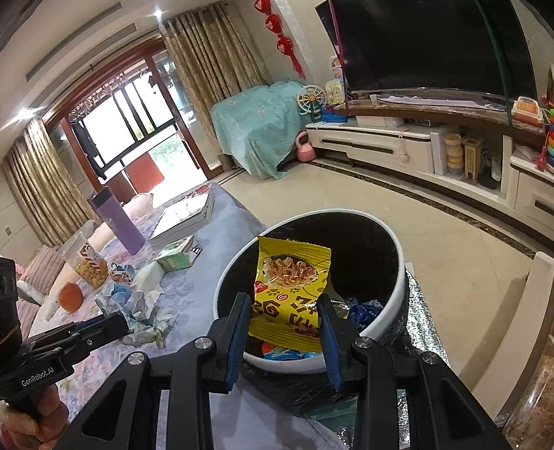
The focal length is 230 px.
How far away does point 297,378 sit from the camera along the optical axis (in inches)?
5.76

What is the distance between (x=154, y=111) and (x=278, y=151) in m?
2.679

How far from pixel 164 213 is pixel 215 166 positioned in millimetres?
2210

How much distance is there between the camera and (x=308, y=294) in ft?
0.390

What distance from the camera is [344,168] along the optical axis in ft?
5.028

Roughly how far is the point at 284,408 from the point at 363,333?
10.9 cm

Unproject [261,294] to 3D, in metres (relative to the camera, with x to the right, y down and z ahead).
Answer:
(-0.008, 0.038, 0.121)

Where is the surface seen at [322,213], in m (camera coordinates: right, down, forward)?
(0.056, -0.015, 0.284)

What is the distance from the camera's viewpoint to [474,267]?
0.573 metres

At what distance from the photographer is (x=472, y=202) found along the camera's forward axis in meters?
0.752

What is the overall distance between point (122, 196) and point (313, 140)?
312.6 cm

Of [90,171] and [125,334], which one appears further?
[90,171]

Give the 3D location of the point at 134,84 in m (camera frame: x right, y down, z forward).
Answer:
(-2.261, -2.283, 2.658)

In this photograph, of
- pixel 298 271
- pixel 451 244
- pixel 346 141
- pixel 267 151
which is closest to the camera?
pixel 298 271

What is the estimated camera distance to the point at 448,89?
70.7 cm

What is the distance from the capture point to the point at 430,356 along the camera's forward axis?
60mm

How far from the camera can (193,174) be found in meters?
3.166

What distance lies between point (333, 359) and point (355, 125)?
1.440 meters

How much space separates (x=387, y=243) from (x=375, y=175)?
1.244 m

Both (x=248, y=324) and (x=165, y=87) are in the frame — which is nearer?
(x=248, y=324)

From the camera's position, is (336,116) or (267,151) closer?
(336,116)

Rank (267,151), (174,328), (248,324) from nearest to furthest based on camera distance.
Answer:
(248,324) → (174,328) → (267,151)

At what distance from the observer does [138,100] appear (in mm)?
2831
